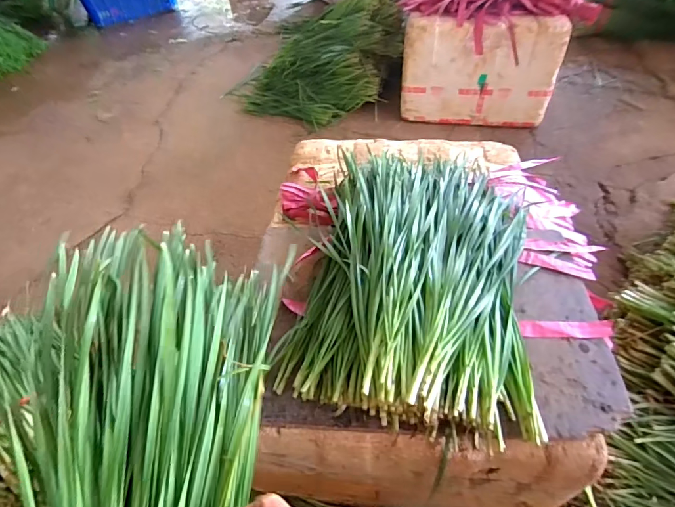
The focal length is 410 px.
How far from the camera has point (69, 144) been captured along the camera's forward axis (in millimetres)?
1362

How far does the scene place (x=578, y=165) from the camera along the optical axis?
1174mm

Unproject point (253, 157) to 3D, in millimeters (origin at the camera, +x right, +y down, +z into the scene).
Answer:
(-260, -297, 1277)

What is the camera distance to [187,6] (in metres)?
2.177

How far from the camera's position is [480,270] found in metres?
0.489

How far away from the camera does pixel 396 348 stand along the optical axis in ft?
1.302

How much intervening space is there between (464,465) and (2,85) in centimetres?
215.9

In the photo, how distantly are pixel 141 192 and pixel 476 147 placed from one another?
92.8 cm

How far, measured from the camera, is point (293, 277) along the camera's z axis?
1.817 feet

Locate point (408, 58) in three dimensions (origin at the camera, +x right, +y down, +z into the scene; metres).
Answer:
(0.203, -0.553, 1.167)

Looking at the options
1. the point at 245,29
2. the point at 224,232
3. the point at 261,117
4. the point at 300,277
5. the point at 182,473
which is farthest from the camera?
the point at 245,29

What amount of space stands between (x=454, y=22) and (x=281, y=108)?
0.595m

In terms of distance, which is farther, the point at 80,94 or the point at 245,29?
the point at 245,29

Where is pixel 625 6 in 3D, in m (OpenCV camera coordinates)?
(1.072, -0.918, 1.529)

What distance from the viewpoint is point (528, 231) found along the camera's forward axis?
0.585m

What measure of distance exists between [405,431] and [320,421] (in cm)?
8.8

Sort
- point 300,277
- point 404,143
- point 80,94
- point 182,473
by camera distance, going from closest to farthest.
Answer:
1. point 182,473
2. point 300,277
3. point 404,143
4. point 80,94

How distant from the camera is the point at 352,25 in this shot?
1.270 meters

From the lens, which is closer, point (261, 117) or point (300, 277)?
point (300, 277)

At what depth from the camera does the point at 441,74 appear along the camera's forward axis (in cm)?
118.4

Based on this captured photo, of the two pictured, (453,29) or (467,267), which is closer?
(467,267)

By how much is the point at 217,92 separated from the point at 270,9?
2.562 feet

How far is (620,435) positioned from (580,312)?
0.208 meters
